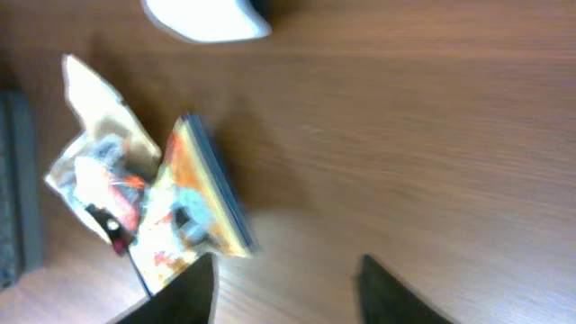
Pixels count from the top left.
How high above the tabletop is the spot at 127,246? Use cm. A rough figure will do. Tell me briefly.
Its height is 3 cm.

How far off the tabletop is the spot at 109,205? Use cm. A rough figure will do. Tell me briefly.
It's 4 cm up.

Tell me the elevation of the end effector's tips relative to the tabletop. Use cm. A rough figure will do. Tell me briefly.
I'd estimate 16 cm.

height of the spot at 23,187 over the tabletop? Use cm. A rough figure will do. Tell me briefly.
It's 2 cm up.

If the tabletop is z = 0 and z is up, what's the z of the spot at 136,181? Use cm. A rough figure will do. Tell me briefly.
Its height is 4 cm.

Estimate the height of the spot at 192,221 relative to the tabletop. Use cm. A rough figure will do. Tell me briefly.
Its height is 6 cm.

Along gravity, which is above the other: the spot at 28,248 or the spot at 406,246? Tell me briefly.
The spot at 28,248 is higher.

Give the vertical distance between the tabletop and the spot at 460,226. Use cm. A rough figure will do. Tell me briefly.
Its height is 0 cm.

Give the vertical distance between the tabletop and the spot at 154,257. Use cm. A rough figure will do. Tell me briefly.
Its height is 4 cm.

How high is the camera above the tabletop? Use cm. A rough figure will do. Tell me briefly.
The camera is at 24 cm.

